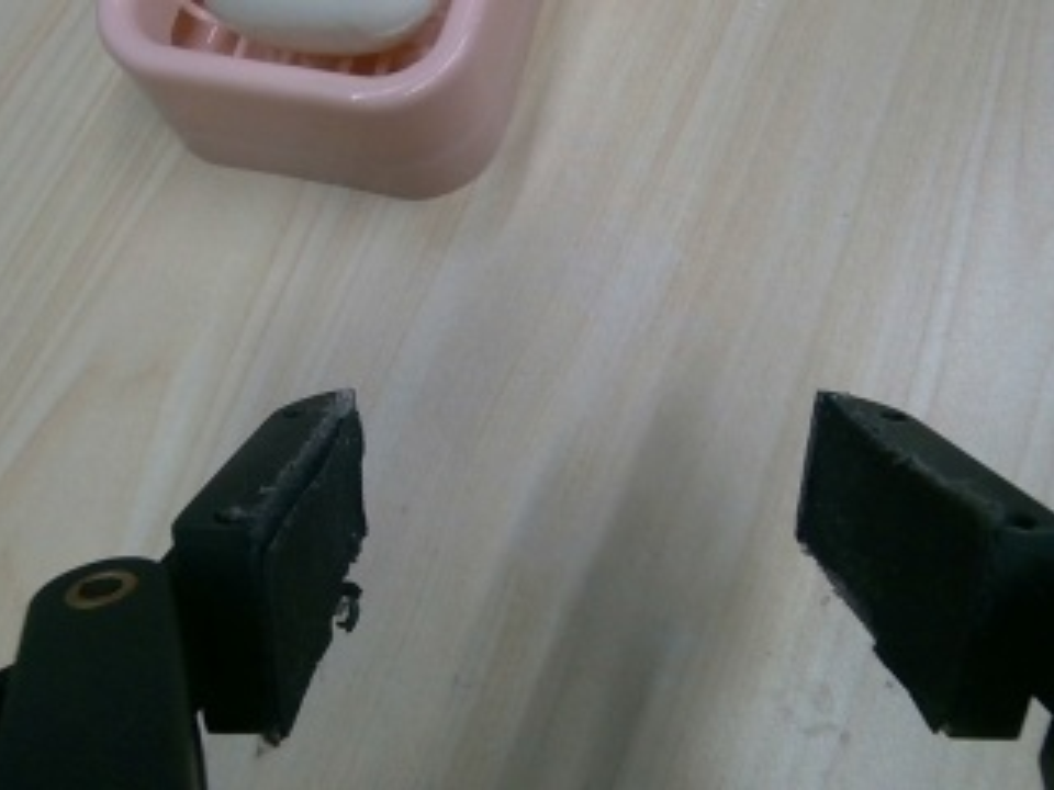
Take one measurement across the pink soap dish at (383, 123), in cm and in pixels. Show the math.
Real size ≈ 7.9 cm
Opposite edges: (153, 98), (512, 98)
Size in the image = 512 − 153 = 359 px
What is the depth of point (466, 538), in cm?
15.0
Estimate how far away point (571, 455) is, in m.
0.152
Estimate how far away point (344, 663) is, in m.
0.146
